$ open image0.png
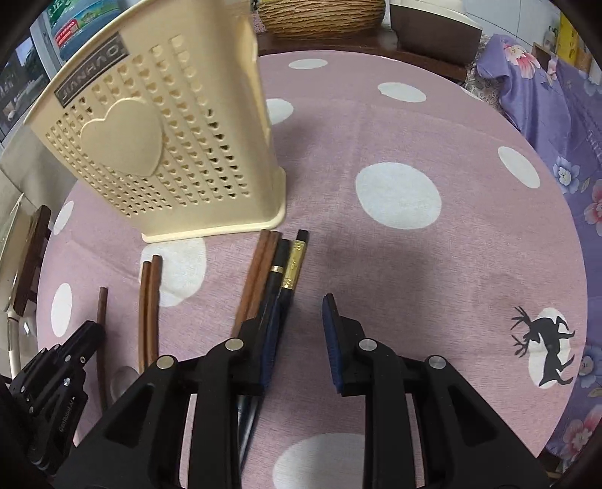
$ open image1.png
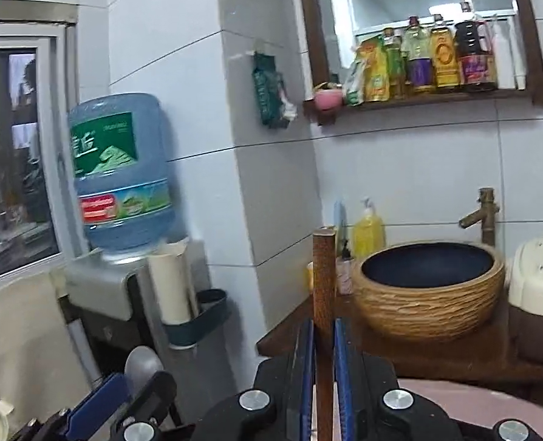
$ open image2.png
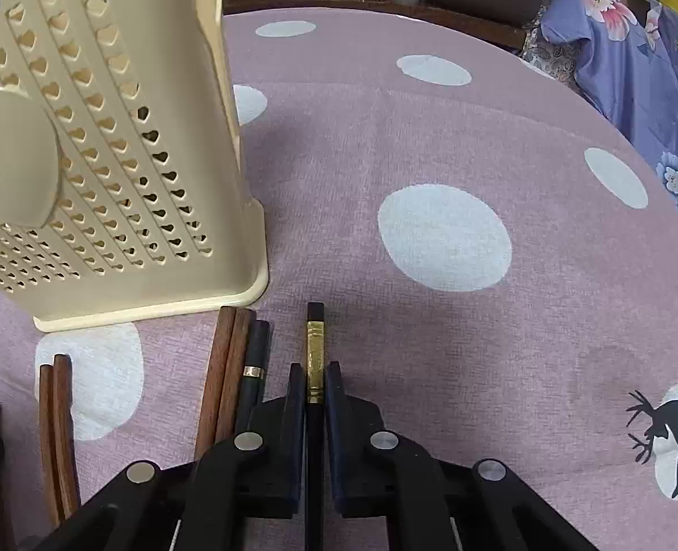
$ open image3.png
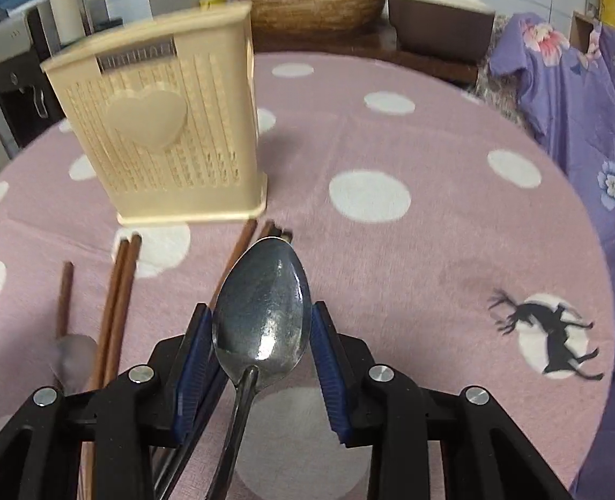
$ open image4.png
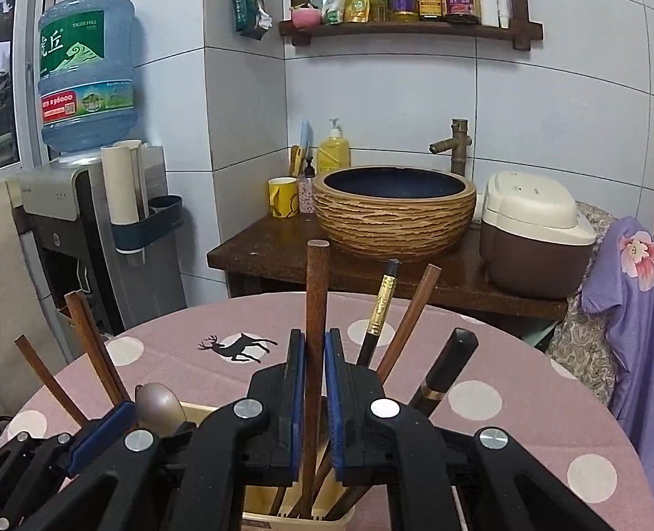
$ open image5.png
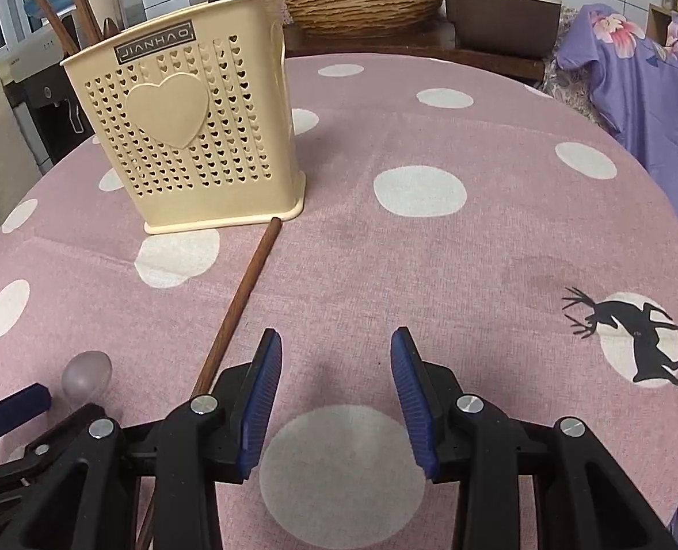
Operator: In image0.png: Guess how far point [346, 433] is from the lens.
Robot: The z-distance from the camera to point [346, 433] is 93 millimetres.
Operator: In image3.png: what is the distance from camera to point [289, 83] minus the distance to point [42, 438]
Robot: Point [289, 83] sits deeper in the scene than point [42, 438], by 400 millimetres.
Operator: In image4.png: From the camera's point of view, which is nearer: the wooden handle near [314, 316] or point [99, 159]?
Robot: Comparing the wooden handle near [314, 316] and point [99, 159], the smaller distance from the camera belongs to the wooden handle near [314, 316].
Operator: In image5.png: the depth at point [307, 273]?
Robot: Point [307, 273] lies at roughly 211 millimetres from the camera.
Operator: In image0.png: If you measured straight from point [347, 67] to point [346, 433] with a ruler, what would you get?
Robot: Measured in 3D, the distance from point [347, 67] to point [346, 433] is 453 millimetres.
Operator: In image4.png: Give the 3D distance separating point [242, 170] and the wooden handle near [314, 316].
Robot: The direct distance between point [242, 170] and the wooden handle near [314, 316] works out to 839 millimetres.
